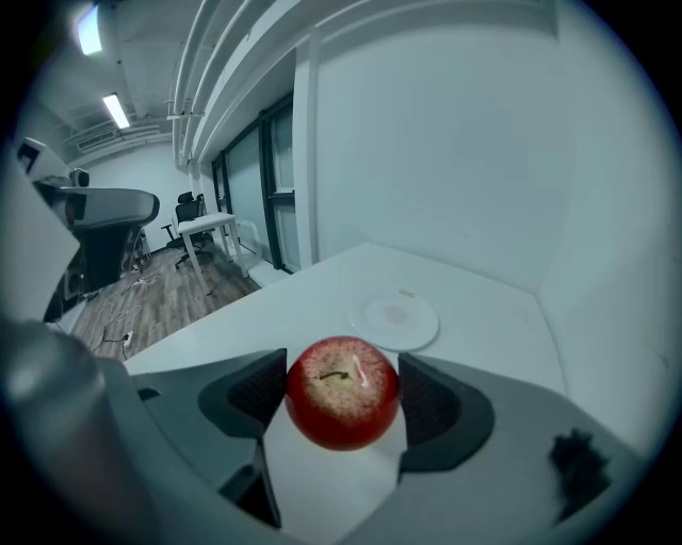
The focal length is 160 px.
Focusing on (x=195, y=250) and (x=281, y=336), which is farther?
(x=195, y=250)

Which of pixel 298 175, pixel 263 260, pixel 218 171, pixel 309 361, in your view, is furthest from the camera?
pixel 218 171

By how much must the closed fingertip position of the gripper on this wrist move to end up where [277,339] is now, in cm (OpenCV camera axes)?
(-9.4, 4.9, 12.1)

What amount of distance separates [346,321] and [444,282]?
0.276 meters

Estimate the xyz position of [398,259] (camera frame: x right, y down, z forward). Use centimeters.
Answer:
(17.0, -4.3, 48.3)

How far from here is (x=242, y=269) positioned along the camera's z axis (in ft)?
5.858

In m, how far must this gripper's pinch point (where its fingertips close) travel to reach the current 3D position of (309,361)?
0.026

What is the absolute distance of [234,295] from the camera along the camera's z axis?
153.5 centimetres

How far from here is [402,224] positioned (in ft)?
1.716

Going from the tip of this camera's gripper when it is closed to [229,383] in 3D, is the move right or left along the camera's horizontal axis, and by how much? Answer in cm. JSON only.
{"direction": "left", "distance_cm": 3.5}

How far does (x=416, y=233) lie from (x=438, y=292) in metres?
0.247

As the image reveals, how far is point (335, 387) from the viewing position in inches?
2.86

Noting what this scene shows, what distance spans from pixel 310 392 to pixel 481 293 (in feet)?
1.422

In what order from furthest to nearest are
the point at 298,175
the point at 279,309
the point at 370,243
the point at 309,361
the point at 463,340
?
the point at 298,175
the point at 370,243
the point at 279,309
the point at 463,340
the point at 309,361

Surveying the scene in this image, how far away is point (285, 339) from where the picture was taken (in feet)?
0.749

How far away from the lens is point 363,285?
354 millimetres

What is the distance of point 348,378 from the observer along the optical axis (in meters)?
0.076

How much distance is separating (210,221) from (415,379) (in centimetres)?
195.2

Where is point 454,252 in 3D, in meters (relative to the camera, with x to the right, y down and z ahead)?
(0.347, -0.063, 0.441)

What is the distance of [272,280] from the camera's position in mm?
1698

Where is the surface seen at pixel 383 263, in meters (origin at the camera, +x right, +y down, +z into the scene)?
(0.116, -0.028, 0.457)

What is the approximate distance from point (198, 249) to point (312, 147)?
11.984 feet

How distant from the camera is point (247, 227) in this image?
2278 mm

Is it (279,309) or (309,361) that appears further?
(279,309)

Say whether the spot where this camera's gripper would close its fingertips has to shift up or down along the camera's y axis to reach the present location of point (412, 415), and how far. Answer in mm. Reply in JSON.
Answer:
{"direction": "down", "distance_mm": 20}

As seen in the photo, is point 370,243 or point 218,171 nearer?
point 370,243

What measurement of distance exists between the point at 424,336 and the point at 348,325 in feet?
0.398
